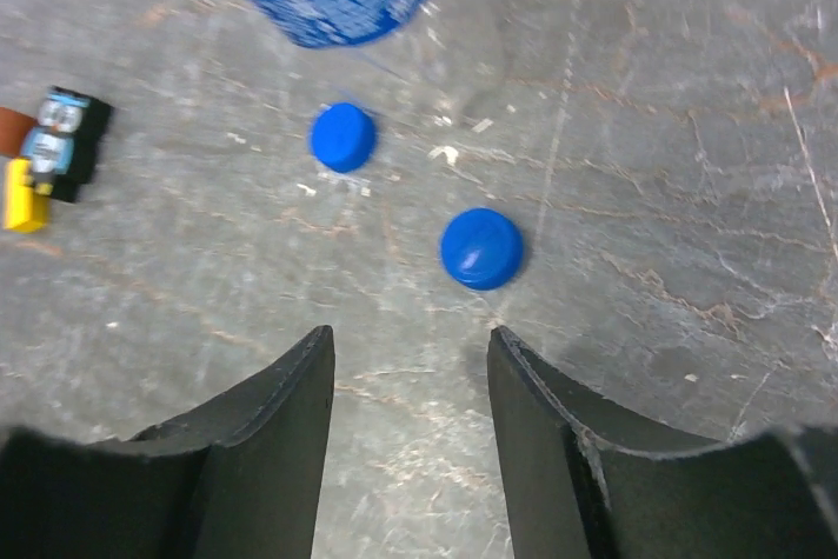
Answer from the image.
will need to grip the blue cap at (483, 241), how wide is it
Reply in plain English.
Measured across, the blue cap at (483, 241) comes to 1.2 in.

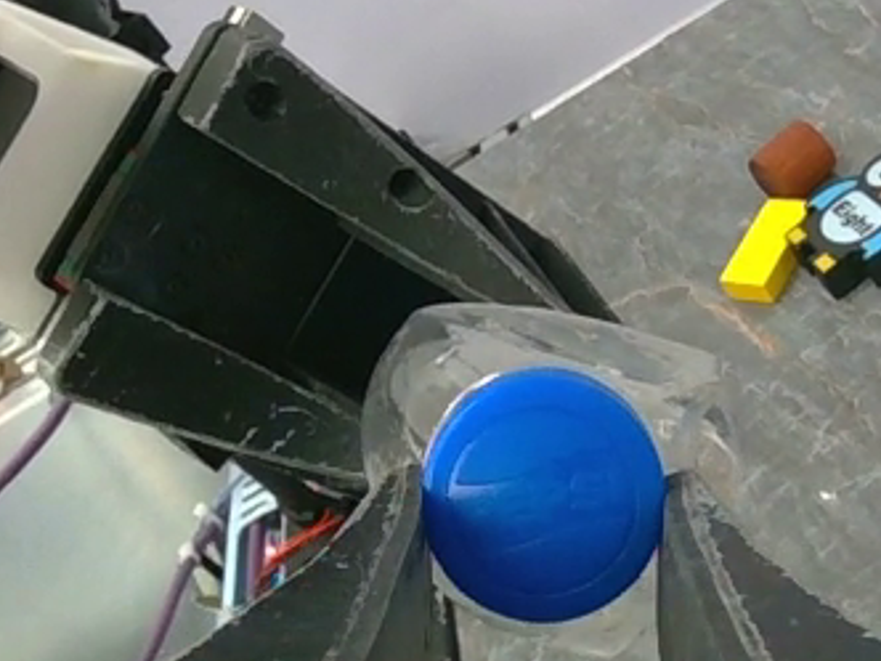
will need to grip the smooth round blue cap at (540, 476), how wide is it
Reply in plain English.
Measured across, the smooth round blue cap at (540, 476) comes to 1.1 in.

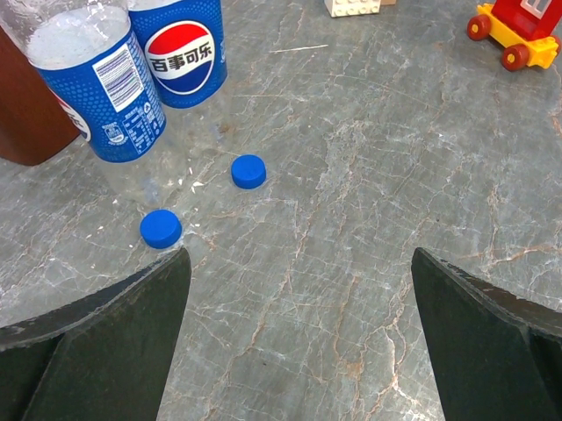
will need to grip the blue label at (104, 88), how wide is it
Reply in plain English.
Measured across, the blue label at (104, 88) comes to 2.1 in.

